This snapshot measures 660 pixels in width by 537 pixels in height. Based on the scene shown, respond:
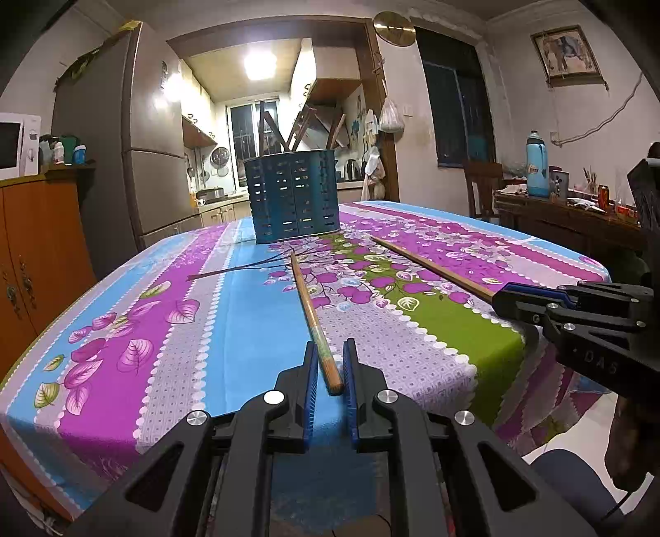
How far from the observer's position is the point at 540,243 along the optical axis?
28.3 cm

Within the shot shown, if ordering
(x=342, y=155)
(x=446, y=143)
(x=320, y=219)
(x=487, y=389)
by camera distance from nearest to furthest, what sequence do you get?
(x=487, y=389) → (x=320, y=219) → (x=446, y=143) → (x=342, y=155)

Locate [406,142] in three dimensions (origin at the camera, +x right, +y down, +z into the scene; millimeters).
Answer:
(531, -946, 1490)

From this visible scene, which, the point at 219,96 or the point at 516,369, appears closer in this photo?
the point at 516,369

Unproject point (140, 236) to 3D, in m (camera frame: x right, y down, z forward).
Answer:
(-0.721, -0.170, 0.766)

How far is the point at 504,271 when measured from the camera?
0.683 ft

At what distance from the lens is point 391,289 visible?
0.666ft

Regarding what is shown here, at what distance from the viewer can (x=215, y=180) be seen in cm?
317.4

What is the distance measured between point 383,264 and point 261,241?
0.231 metres

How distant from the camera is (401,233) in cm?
37.6

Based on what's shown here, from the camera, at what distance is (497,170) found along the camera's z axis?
1.610m

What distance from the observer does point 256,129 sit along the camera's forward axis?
3191mm

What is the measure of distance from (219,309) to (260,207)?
23.3 centimetres

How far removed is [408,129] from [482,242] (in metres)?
1.571

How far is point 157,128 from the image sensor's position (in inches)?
31.81

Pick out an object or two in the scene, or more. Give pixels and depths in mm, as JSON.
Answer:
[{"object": "tablecloth", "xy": [248, 298], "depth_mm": 216}, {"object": "blue holder", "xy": [293, 196], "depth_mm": 382}]

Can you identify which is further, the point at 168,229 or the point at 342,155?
the point at 342,155

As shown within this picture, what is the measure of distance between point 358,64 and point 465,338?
219.3 centimetres
